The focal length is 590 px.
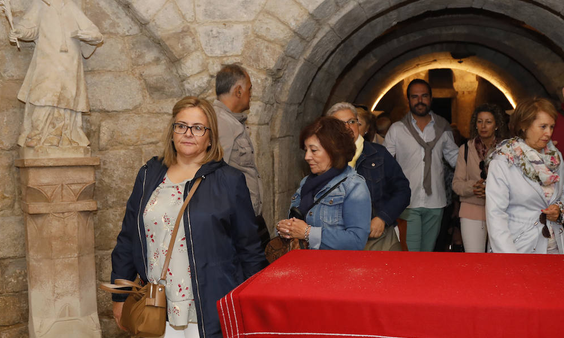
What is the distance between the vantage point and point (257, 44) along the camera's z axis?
3.80 metres

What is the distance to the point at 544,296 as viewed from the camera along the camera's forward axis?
1.73 metres

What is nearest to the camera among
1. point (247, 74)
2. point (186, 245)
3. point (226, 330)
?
point (226, 330)

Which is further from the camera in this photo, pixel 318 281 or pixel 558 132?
pixel 558 132

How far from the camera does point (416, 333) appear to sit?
1720 mm

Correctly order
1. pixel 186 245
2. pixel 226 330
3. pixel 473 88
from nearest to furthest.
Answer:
pixel 226 330 < pixel 186 245 < pixel 473 88

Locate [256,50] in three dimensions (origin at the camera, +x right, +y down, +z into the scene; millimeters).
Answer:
(-161, -761, 3808)

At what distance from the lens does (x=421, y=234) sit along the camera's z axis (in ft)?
14.0

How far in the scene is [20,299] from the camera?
3.90 meters

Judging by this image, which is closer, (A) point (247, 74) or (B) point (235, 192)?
(B) point (235, 192)

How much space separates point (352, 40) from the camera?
17.6ft

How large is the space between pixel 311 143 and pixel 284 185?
180cm

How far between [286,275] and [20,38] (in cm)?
237

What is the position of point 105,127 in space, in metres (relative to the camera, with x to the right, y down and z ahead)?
(-1.15, -0.27, 3.93)

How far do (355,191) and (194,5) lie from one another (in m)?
1.84

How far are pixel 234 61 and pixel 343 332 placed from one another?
2.40m

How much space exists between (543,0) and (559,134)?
112cm

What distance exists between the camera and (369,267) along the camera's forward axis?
2.16 metres

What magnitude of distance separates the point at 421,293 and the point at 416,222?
249cm

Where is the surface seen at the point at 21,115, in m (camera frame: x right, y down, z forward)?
(-1.63, -0.34, 3.81)

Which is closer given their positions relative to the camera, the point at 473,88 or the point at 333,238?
the point at 333,238

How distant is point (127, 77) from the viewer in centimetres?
393

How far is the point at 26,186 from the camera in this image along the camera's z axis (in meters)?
3.58
